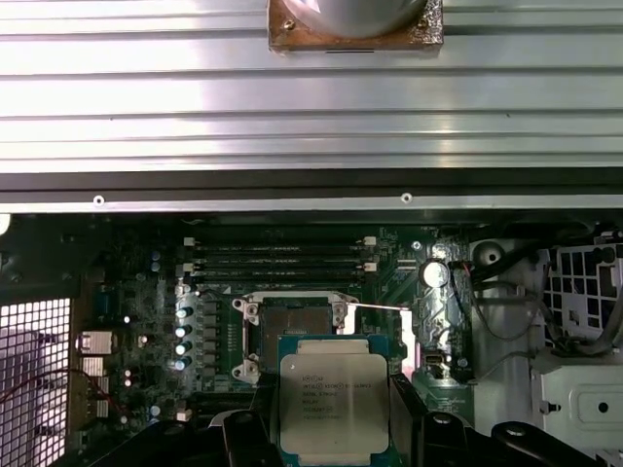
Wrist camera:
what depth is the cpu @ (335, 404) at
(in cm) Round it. 16 centimeters.
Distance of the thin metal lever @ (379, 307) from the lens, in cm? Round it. 31 centimeters.
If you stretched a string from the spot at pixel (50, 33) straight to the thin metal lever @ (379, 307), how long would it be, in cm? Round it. 40 centimeters.
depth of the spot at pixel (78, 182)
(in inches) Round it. 7 inches.
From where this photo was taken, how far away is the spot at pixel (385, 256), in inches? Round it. 12 inches.
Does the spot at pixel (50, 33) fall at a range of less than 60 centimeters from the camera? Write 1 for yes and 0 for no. 1
